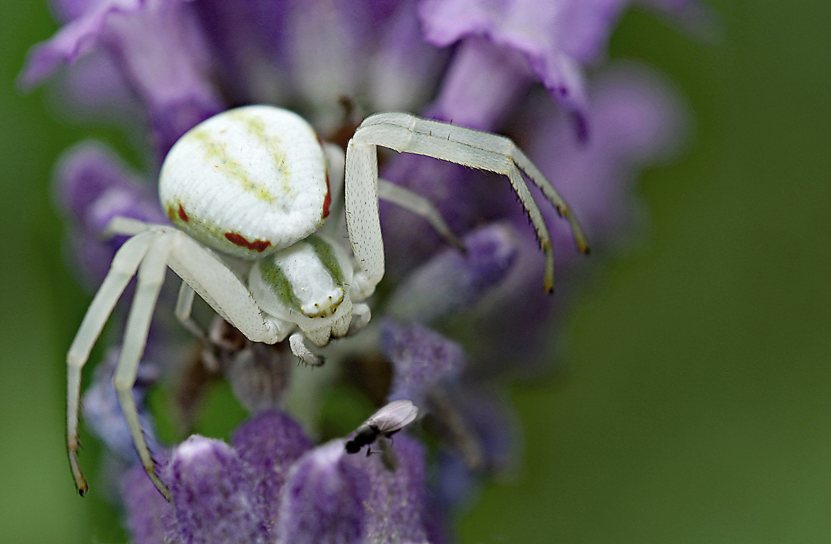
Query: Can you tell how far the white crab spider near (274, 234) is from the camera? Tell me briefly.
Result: I'd say 6 centimetres.
